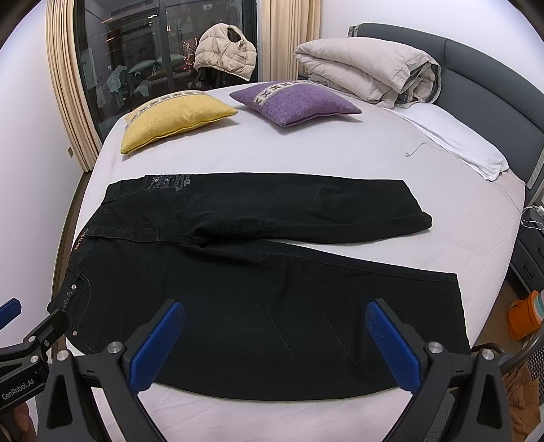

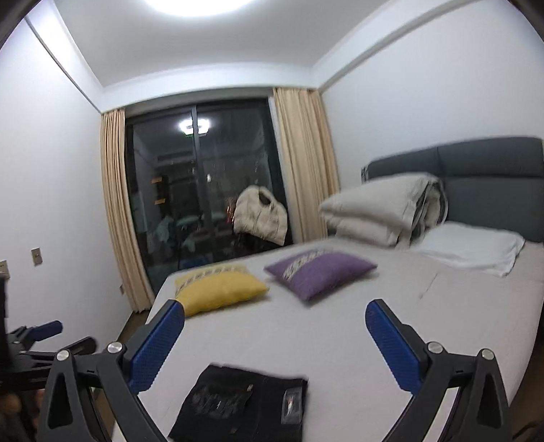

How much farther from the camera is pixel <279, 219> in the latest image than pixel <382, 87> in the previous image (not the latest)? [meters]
1.194 m
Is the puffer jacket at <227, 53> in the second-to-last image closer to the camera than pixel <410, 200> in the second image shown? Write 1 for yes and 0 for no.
0
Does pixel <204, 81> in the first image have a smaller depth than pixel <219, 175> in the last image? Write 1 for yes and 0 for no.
1
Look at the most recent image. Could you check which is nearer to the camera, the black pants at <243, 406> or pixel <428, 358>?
Pixel <428, 358>
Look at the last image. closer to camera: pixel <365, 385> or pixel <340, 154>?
Pixel <365, 385>
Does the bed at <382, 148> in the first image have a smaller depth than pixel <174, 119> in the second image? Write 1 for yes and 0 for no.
1
